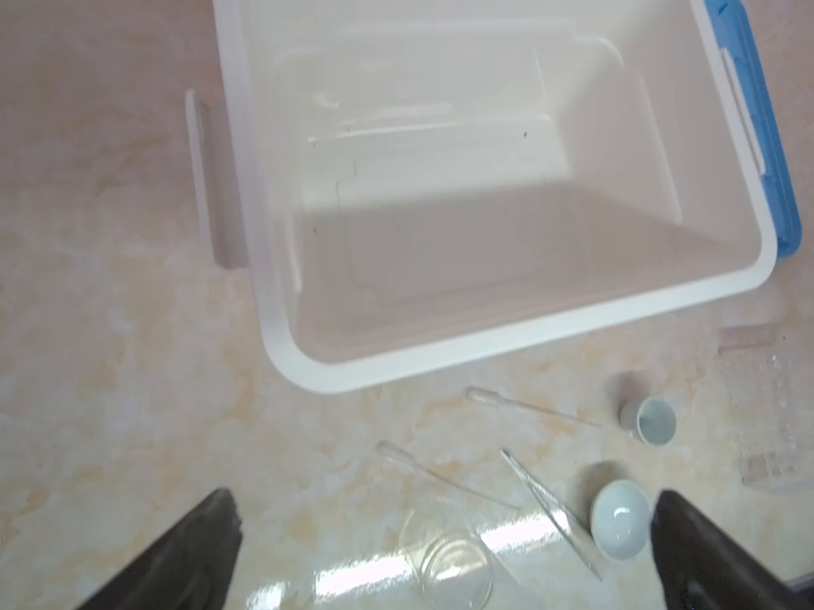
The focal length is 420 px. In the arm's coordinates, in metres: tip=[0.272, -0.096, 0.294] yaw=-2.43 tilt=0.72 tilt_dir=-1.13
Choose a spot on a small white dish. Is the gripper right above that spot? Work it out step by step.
Small white dish: at (621, 513)
Going straight down, the gripper lands at: (359, 411)
Error right in the picture ≈ 0.245 m
Error up in the picture ≈ -0.091 m
Picture right, in the arm's axes = (cos(yaw), sin(yaw)) = (cos(-2.43), sin(-2.43)) = (-0.757, -0.653)
Picture up, in the arm's axes = (-sin(yaw), cos(yaw)) = (0.653, -0.757)
Move = error right · picture right + error up · picture up = 0.245 · (-0.757, -0.653) + (-0.091) · (0.653, -0.757) = (-0.245, -0.091) m
New position = tip + move = (0.272, -0.096) + (-0.245, -0.091) = (0.027, -0.187) m
Length of the move = √((-0.245)² + (-0.091)²) = 0.261 m
Lined up (within 0.02 m)? 0.261 ≥ 0.02, so no
